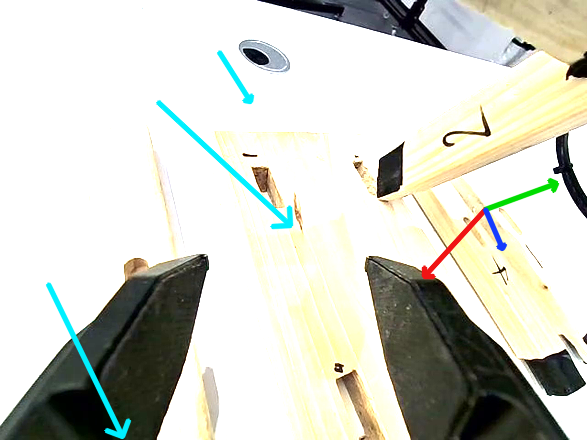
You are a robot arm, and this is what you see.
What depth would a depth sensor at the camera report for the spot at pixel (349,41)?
406 millimetres
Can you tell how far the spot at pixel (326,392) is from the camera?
136 millimetres
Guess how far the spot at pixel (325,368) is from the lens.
141 millimetres
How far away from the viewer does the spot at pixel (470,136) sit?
153 millimetres
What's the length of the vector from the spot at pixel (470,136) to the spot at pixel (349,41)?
344 millimetres
